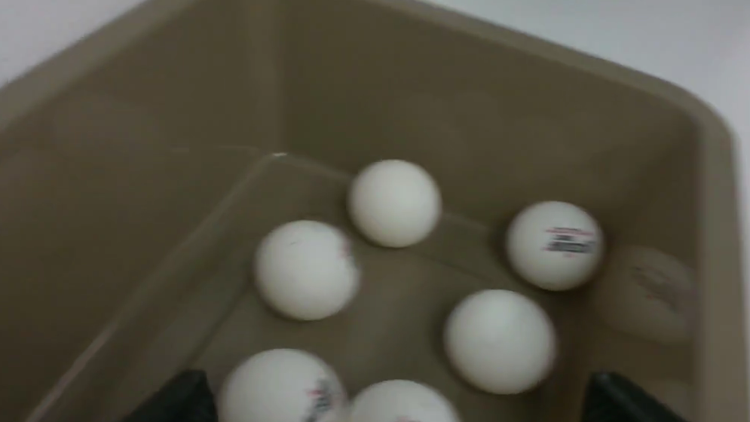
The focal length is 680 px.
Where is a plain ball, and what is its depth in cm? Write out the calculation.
Position in the image: (307, 267)
Edge pixels: (287, 223), (323, 318)
Span in pixels = √((323 - 287)² + (318 - 223)²) = 102 px
Real span ≈ 4.1 cm
Distance = focal length · real span / span in pixels = 680 · 4.1 / 102 = 27.3 cm
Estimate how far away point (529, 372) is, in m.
0.26
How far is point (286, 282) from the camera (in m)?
0.26
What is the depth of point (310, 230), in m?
0.28
